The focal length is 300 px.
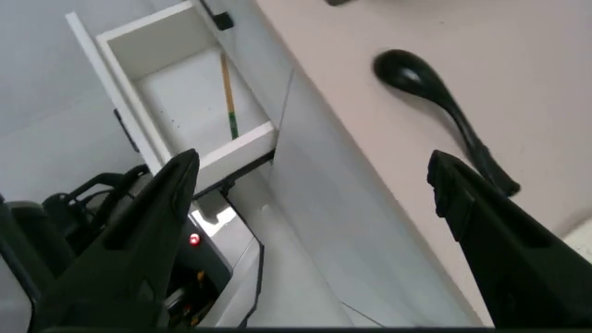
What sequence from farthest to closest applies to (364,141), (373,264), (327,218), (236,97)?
(236,97) > (327,218) > (373,264) > (364,141)

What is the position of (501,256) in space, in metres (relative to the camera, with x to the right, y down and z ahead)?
(0.054, 0.023, 0.076)

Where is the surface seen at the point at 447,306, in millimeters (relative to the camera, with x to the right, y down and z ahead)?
(153, 139, 295)

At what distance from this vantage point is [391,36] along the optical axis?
0.955 feet

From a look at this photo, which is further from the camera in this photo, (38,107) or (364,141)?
(38,107)

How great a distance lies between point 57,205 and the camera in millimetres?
691

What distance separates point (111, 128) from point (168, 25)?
589 millimetres

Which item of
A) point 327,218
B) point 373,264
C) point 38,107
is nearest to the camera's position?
point 373,264

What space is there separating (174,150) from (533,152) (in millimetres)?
621

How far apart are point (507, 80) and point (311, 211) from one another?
1.269 feet

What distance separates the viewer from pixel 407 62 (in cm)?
25.6

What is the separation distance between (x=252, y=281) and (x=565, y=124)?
2.157 feet

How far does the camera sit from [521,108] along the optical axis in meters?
0.289

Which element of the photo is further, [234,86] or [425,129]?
[234,86]

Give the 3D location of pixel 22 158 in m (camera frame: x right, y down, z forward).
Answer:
(-0.914, -0.030, 1.006)

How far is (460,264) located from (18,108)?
4.527ft

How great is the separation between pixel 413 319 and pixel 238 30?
0.466 meters

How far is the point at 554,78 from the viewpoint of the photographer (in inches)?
12.02

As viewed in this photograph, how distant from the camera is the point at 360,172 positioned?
0.299 metres

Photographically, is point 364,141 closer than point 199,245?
Yes

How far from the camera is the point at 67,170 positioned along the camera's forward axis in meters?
1.000

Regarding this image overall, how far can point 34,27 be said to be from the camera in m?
1.085

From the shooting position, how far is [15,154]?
1.009 meters
